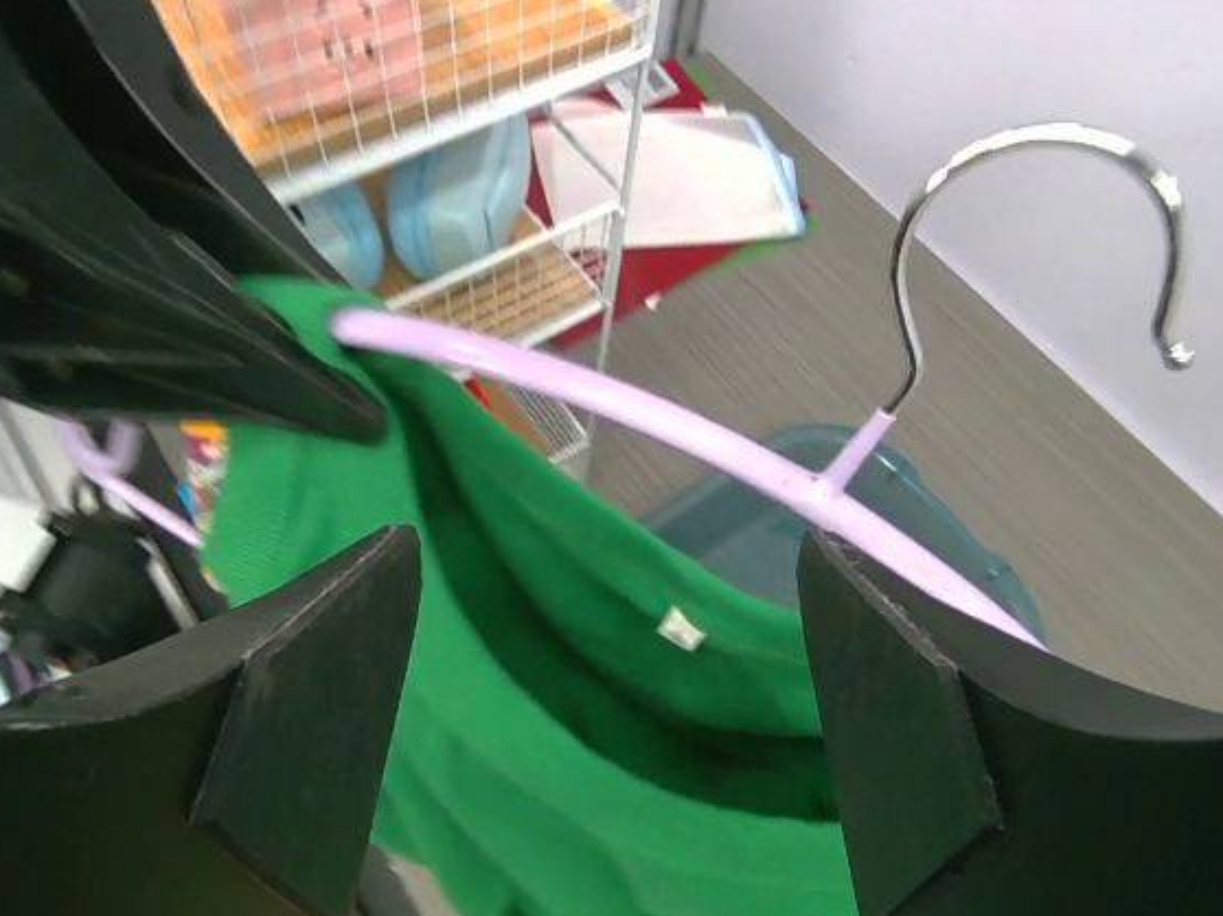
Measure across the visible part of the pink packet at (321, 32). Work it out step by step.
True size ≈ 5.6 cm
Edges: (233, 40), (417, 24)
Size in pixels = √((417 - 233)² + (40 - 24)²) = 185 px
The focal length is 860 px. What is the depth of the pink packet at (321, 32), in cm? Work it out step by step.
Depth = focal length · true size / size in pixels = 860 · 5.6 / 185 = 26.0 cm
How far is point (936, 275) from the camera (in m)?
0.839
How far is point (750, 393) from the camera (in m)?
0.749
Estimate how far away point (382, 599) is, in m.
0.123
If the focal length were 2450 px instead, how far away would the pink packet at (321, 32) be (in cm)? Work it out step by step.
Depth = focal length · true size / size in pixels = 2450 · 5.6 / 185 = 74.2 cm
